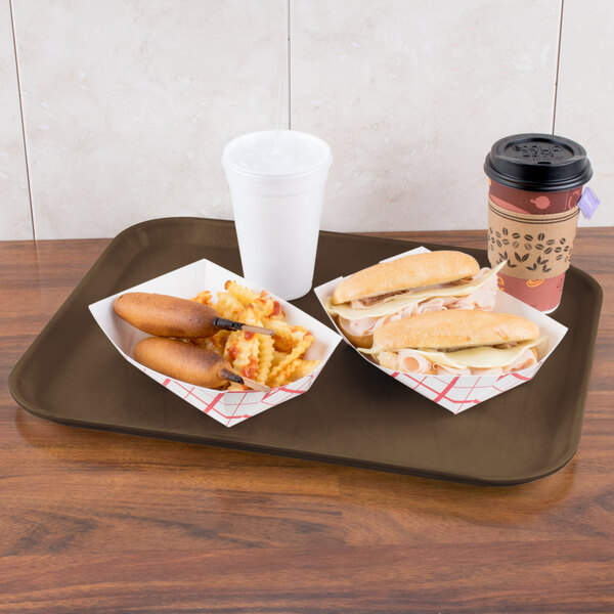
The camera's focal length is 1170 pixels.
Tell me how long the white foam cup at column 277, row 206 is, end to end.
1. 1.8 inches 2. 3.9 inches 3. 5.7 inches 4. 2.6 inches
3. 5.7 inches
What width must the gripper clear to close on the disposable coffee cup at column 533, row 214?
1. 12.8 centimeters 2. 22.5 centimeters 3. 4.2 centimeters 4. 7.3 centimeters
4. 7.3 centimeters
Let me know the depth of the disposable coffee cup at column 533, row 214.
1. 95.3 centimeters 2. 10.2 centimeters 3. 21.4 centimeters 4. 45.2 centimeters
1. 95.3 centimeters
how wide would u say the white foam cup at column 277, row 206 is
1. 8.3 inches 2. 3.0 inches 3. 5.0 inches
2. 3.0 inches
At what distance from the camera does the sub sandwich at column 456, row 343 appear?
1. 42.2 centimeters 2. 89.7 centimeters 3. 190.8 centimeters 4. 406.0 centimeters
2. 89.7 centimeters
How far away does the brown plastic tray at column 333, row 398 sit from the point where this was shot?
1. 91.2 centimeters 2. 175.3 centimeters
1. 91.2 centimeters
